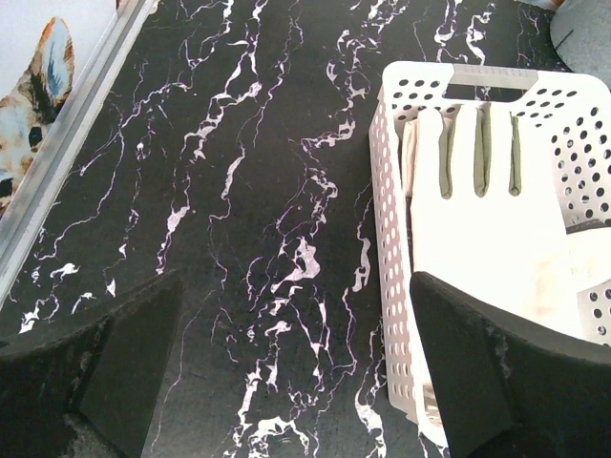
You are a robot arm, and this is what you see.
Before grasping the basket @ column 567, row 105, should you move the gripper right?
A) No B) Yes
B) Yes

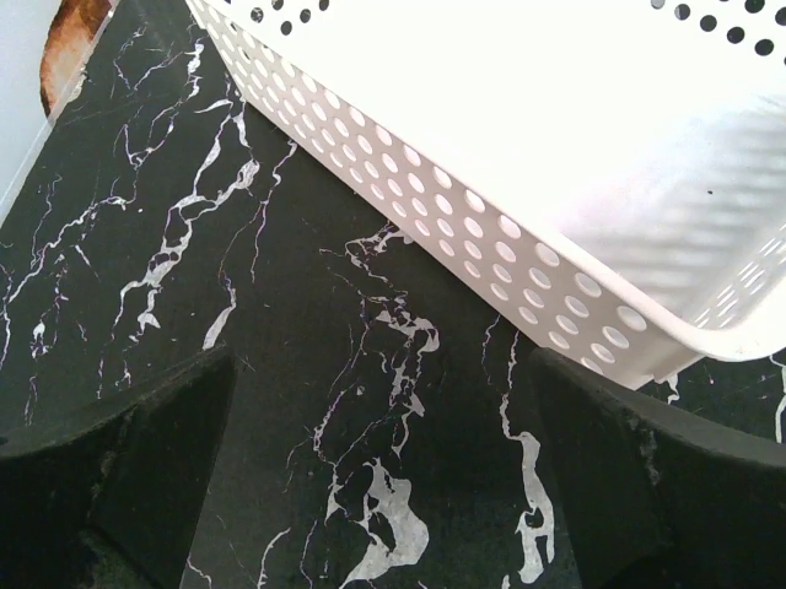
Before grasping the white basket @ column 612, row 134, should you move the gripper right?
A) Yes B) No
A) Yes

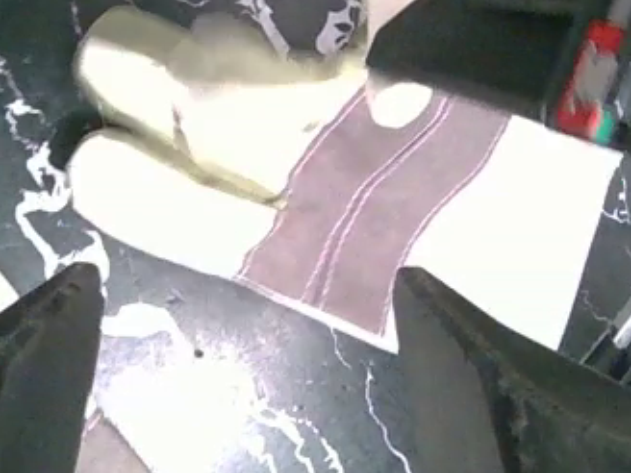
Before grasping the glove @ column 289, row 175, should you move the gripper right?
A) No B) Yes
B) Yes

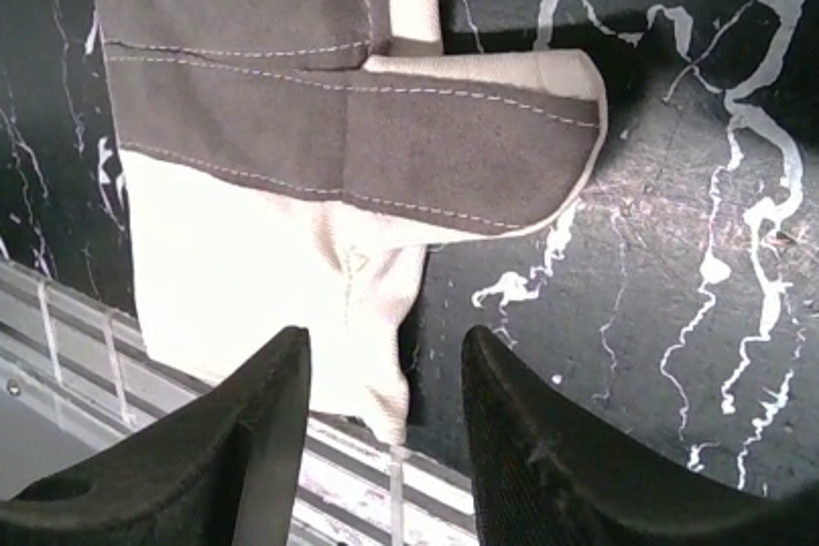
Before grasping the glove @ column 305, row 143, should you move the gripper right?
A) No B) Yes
A) No

